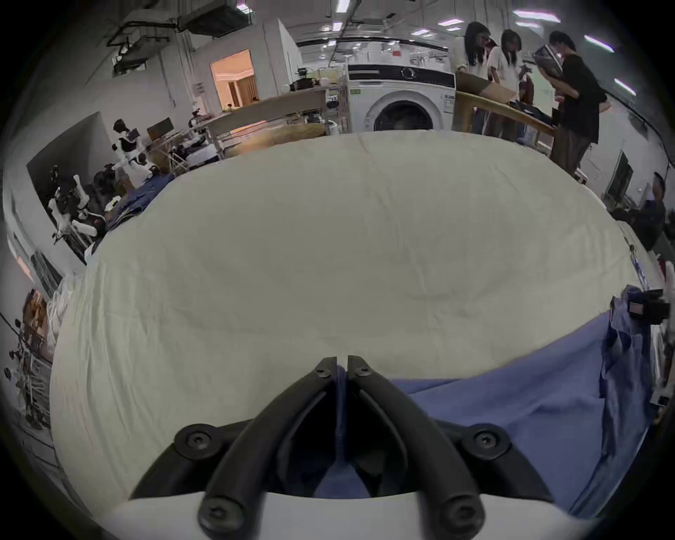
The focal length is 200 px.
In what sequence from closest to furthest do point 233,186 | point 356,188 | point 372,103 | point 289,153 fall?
point 356,188 < point 233,186 < point 289,153 < point 372,103

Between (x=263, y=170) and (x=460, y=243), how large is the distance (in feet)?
1.41

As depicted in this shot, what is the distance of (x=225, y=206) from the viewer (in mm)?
322

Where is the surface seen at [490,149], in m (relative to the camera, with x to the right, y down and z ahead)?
(0.505, -0.401, 0.453)

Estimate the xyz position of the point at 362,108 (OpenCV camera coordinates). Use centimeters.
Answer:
(12.3, -80.1, 76.8)

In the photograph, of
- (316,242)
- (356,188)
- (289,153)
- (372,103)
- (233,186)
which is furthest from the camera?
(372,103)

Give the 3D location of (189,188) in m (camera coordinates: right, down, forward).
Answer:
(-0.427, -0.236, 0.441)

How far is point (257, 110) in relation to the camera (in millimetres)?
768

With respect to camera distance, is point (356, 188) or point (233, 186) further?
point (233, 186)

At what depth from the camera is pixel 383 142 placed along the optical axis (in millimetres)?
472

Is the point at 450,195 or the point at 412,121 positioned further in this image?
the point at 412,121

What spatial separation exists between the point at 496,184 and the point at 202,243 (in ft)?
1.80

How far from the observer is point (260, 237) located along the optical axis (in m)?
0.25

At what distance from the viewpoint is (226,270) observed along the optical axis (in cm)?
22.8

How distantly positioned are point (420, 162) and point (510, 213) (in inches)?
8.33

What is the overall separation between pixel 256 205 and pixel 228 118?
37.45 inches

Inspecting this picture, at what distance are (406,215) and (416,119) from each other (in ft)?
3.31

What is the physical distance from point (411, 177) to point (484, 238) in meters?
0.17

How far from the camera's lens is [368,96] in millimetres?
716

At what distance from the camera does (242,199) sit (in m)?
0.33

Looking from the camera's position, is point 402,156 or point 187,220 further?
point 402,156

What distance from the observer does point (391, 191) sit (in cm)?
29.1

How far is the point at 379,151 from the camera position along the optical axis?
0.42 metres
